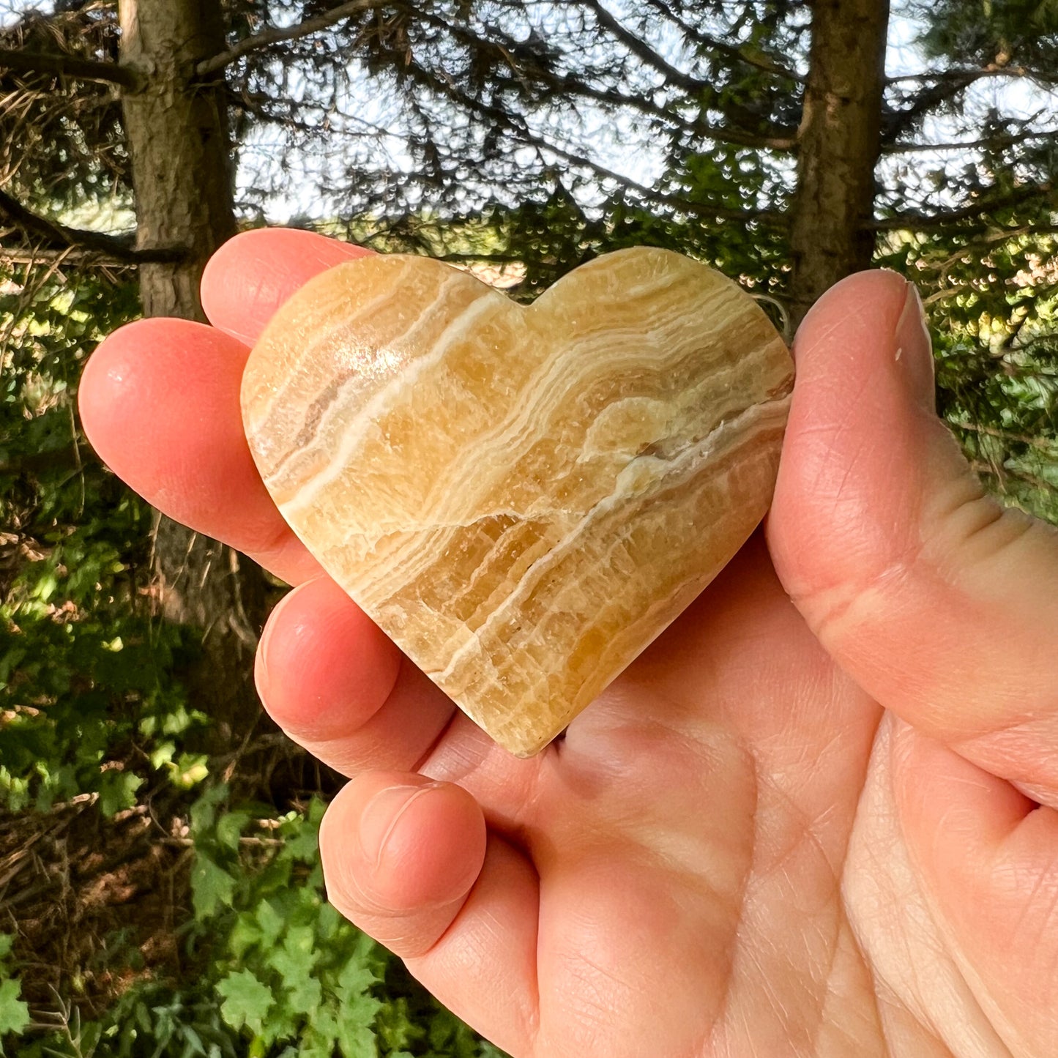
true width of the orange banded calcite heart at (522, 463) = 6.2 cm
